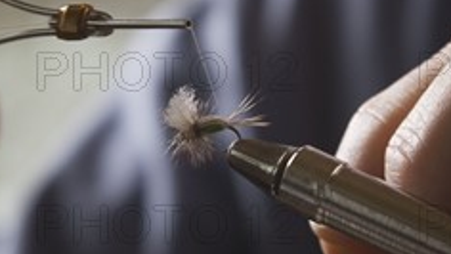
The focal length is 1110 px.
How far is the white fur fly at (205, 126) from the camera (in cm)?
36.8
